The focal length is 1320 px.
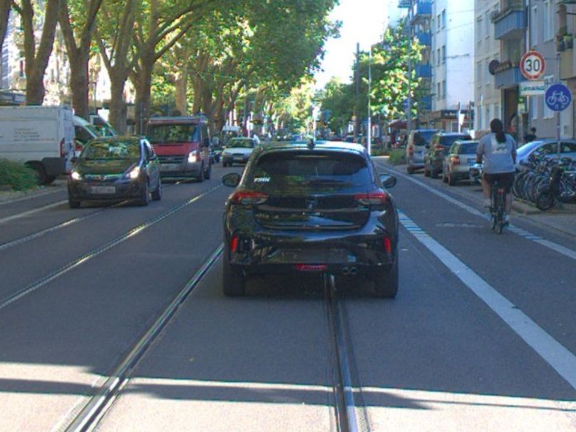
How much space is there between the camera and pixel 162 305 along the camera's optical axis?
12.1m

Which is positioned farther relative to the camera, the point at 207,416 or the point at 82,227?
the point at 82,227

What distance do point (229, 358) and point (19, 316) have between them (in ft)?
9.24

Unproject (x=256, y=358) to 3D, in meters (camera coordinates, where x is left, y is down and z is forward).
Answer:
(0.21, 0.94, 9.20)

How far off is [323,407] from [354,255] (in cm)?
449

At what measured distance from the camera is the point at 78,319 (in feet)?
36.1

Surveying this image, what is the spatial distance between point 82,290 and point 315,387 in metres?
5.37

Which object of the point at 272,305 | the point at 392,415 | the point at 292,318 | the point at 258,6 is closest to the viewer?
the point at 392,415

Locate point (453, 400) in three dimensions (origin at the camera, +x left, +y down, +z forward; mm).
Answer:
(-971, 1029, 7761)

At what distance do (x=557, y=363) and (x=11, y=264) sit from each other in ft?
27.7

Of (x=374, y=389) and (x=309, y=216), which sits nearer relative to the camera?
(x=374, y=389)

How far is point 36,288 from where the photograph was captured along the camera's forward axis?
13325 millimetres

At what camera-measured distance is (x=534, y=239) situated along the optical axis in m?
20.5

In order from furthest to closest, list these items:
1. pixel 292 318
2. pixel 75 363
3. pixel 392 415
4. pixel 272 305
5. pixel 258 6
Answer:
pixel 258 6
pixel 272 305
pixel 292 318
pixel 75 363
pixel 392 415

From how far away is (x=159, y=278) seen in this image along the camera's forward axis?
1405 cm

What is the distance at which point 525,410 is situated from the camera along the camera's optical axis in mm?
7488

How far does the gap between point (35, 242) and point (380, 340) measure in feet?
33.3

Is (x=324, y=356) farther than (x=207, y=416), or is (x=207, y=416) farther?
(x=324, y=356)

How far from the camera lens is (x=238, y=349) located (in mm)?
9621

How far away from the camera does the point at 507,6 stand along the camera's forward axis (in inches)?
2670

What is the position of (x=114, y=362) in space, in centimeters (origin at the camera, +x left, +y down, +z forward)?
(117, 94, 913)

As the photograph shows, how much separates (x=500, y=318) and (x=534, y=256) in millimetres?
6030

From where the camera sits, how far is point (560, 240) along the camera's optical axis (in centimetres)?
2032
